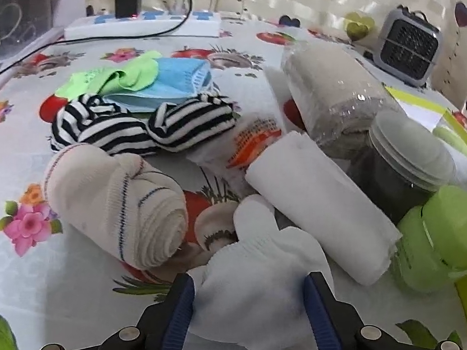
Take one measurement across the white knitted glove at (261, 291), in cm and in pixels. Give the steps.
Real size: about 5.9 cm
Edges: (240, 346), (287, 227)
Size in the image = sqrt((287 - 240)^2 + (346 - 227)^2) = 128 px
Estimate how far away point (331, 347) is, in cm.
7.7
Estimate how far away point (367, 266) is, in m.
0.144
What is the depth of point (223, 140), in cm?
17.8
